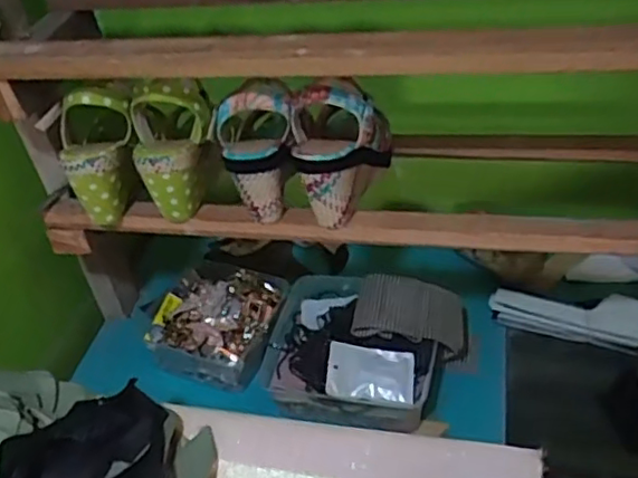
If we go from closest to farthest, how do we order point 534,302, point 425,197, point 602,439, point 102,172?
point 102,172
point 602,439
point 534,302
point 425,197

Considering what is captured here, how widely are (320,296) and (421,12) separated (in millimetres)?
382

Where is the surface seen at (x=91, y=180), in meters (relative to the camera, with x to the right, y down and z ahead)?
(-0.237, -0.061, 0.700)

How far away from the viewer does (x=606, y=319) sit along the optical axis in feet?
2.781

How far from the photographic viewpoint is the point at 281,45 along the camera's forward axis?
1.958ft

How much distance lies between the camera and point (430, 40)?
56.3cm

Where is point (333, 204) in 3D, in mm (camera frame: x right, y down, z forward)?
(14, -34, 673)

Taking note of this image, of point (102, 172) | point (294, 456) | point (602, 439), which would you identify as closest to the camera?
point (294, 456)

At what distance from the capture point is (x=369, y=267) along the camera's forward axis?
3.333 ft

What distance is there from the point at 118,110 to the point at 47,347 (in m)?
0.382

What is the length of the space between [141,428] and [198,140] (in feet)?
0.960

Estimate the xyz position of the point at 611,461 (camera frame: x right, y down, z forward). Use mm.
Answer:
(319, 243, 744)

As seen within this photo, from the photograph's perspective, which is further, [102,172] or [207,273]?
[207,273]

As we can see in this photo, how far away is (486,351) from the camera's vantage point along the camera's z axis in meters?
0.882

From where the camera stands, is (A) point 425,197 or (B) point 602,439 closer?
(B) point 602,439

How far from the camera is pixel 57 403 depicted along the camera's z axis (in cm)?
66.4

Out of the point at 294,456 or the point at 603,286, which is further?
the point at 603,286

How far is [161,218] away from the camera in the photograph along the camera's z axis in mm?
745

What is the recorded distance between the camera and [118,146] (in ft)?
2.382

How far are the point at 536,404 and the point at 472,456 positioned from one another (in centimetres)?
25.8

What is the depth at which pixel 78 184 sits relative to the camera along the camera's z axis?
710mm

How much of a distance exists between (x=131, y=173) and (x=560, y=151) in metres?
0.490

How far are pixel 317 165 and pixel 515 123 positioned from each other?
0.449 m
